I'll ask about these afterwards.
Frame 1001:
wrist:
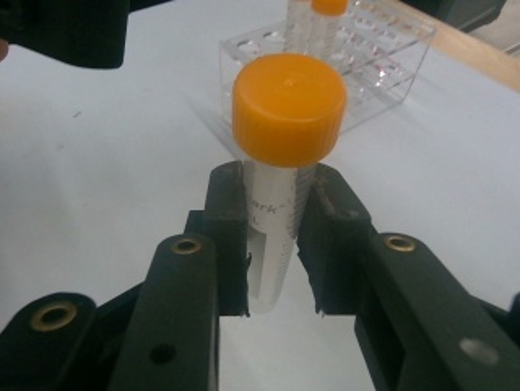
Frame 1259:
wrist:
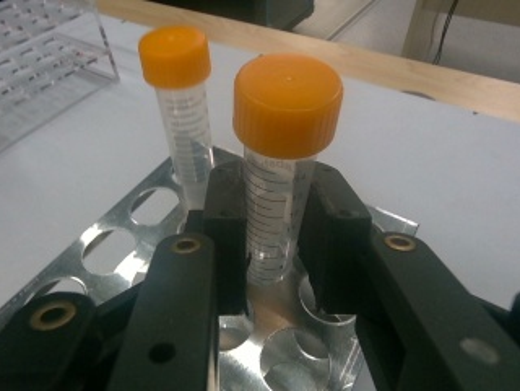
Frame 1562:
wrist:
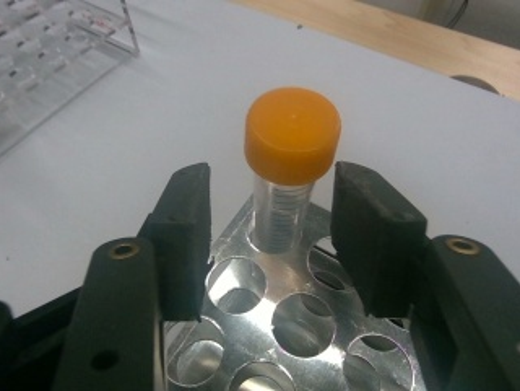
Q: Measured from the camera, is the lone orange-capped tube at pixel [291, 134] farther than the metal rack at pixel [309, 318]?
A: No
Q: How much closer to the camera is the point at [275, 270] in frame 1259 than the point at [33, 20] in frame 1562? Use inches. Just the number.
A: 4.4
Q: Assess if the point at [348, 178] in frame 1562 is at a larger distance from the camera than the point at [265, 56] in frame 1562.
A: No
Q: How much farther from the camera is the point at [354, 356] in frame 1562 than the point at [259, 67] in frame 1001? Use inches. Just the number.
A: 1.3
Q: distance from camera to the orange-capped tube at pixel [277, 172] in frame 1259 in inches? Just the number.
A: 2.9
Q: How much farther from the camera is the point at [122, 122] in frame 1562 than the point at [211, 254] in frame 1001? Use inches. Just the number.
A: 7.1
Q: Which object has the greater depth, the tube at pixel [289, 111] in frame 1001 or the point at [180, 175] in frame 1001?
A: point at [180, 175] in frame 1001
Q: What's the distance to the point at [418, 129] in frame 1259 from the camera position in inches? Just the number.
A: 10.9
